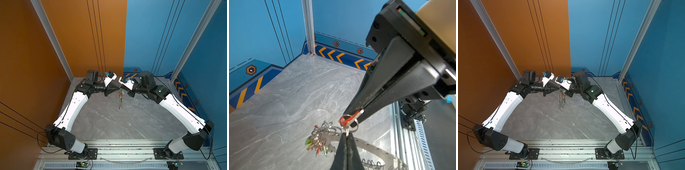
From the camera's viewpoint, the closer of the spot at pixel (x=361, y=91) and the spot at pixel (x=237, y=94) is the spot at pixel (x=361, y=91).
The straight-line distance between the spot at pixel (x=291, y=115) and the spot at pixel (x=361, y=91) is 0.465m.
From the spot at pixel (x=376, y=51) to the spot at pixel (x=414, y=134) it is 0.543m.
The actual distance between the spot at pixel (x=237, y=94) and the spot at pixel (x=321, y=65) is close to 0.447m.
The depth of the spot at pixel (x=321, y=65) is 0.721m.
